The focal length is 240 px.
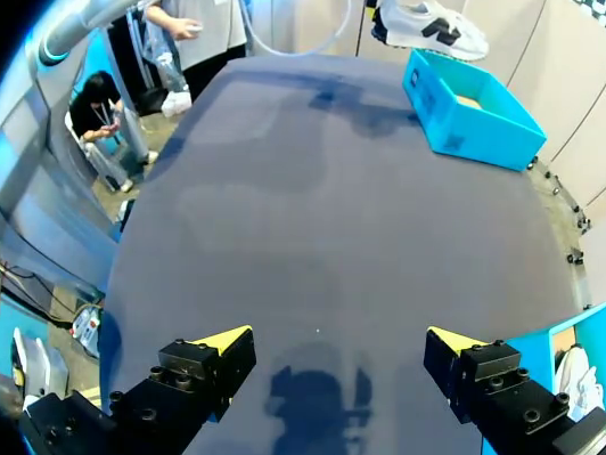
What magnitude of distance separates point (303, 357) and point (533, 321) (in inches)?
16.12

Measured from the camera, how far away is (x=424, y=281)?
1.035 feet

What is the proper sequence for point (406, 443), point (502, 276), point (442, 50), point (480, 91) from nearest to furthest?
point (406, 443) → point (502, 276) → point (442, 50) → point (480, 91)

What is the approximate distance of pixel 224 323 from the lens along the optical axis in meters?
0.30

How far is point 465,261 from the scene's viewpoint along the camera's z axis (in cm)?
32.5

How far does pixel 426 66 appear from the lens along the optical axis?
445 mm

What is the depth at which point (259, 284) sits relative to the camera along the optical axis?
33.0cm

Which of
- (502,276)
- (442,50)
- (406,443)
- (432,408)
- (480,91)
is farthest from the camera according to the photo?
(480,91)

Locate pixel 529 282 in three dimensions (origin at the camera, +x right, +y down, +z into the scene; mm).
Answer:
(419, 97, 291)

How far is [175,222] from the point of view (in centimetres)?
39.2

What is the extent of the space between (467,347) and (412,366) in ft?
0.79

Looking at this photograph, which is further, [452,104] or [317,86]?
[317,86]

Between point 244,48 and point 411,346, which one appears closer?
point 411,346

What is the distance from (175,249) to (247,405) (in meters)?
0.27

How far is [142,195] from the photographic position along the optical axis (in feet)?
1.43

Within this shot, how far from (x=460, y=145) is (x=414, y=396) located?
49.4 cm

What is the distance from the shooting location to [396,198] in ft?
1.29

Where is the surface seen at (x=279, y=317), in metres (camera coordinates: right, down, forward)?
(-0.034, 0.119, 0.305)

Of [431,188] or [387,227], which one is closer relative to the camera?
[387,227]

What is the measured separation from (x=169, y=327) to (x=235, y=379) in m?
0.28

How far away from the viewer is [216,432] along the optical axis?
8.70 inches

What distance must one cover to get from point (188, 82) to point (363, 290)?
1.19 meters

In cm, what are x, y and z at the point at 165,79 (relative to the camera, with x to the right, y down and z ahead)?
(-151.5, -155.9, 187.3)
